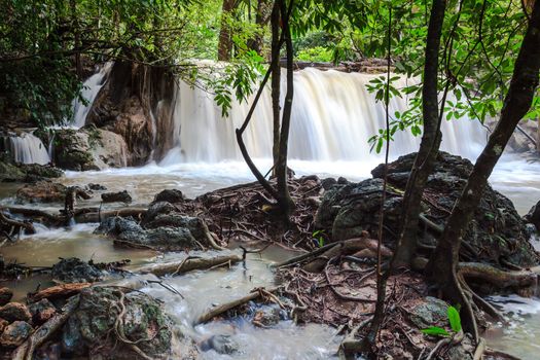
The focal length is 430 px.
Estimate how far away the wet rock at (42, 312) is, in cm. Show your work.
Edges: (32, 318), (56, 308)
Real span ≈ 18.5 cm
Span in the image = sqrt((56 - 32)^2 + (318 - 308)^2) = 26 px
Depth = focal length * real span / span in the image = 430 * 18.5 / 26 = 306.0 cm
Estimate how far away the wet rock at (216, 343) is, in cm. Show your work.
Edges: (199, 343), (238, 346)
Real span ≈ 27.1 cm
Span in the image = sqrt((238 - 199)^2 + (346 - 343)^2) = 39 px
Depth = focal length * real span / span in the image = 430 * 27.1 / 39 = 298.8 cm
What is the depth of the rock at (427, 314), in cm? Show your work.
Edges: (407, 312), (447, 312)
Real span ≈ 29.5 cm
Span in the image = 447 - 407 = 40 px
Depth = focal length * real span / span in the image = 430 * 29.5 / 40 = 317.1 cm
